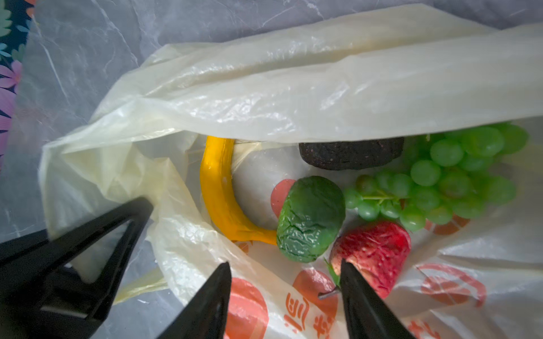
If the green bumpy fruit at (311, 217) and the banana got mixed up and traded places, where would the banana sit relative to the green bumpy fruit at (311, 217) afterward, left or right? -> Right.
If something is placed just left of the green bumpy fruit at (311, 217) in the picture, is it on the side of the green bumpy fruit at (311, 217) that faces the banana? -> Yes.
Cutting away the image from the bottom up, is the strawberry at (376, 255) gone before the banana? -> Yes.
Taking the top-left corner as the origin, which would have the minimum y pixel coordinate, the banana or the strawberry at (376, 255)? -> The banana.
